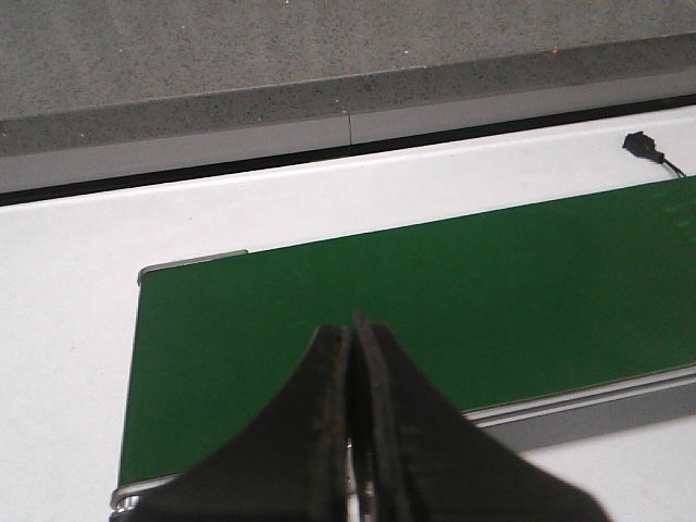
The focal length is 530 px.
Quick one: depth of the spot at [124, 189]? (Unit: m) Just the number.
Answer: 0.553
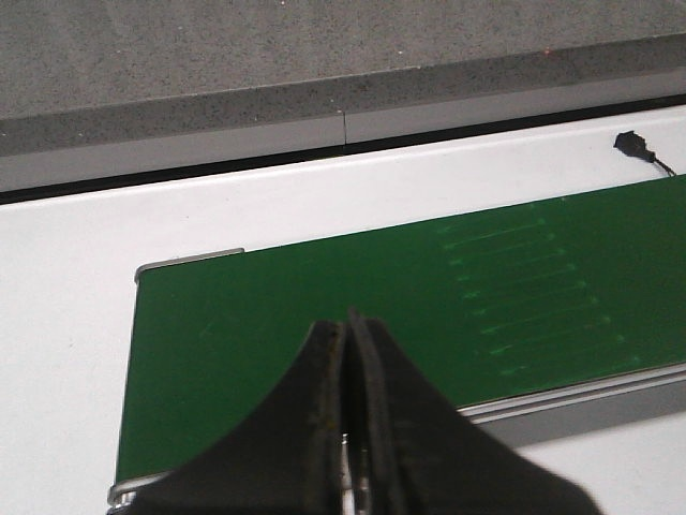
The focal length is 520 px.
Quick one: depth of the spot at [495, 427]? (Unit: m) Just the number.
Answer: 0.341
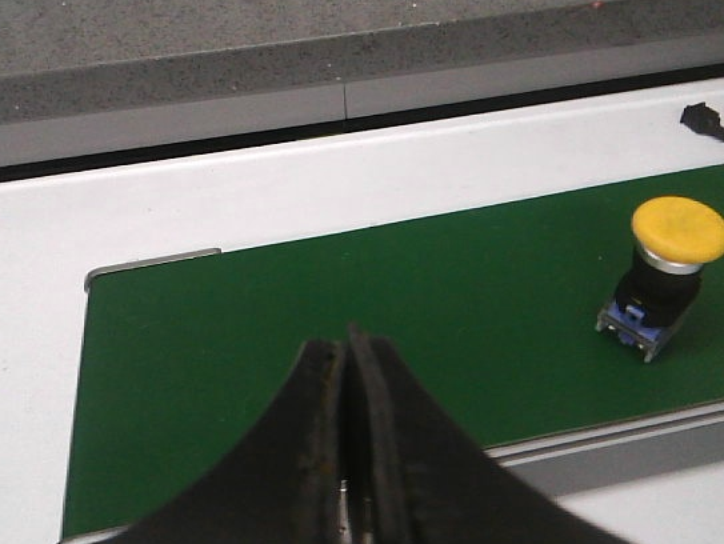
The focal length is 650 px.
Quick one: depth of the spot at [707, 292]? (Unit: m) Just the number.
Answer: 0.350
